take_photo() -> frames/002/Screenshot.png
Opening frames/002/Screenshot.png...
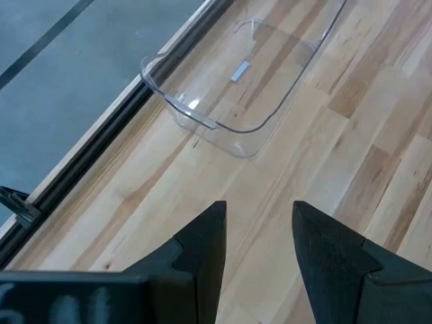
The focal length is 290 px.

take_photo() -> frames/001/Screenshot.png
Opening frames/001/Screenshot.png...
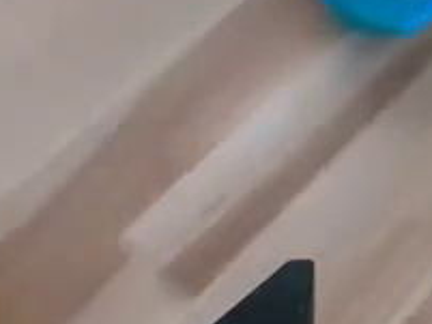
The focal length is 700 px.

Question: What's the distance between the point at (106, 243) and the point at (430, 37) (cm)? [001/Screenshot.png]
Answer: ~20.6 cm.

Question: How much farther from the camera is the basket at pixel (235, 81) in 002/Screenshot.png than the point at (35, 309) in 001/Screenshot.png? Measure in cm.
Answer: 15.6 cm.

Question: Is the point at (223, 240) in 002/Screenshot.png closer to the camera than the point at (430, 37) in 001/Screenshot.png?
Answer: Yes.

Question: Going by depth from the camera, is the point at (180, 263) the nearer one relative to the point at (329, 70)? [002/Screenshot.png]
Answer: Yes.

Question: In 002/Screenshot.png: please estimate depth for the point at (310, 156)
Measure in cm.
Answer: ~40.2 cm.

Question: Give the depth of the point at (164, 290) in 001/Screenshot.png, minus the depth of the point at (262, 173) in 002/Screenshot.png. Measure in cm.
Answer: -8.5 cm.

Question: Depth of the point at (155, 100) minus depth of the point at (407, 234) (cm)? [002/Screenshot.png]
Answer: ~11.0 cm.

